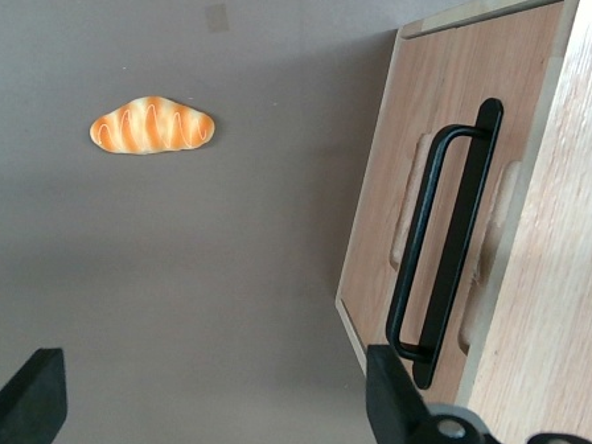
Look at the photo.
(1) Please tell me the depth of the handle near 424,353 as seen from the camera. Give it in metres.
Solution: 0.355 m
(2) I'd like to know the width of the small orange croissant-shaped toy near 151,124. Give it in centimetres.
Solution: 6.1 cm
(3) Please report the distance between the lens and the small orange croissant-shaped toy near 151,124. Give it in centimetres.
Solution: 55.8 cm
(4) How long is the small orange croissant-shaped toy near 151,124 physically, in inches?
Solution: 5.2 in
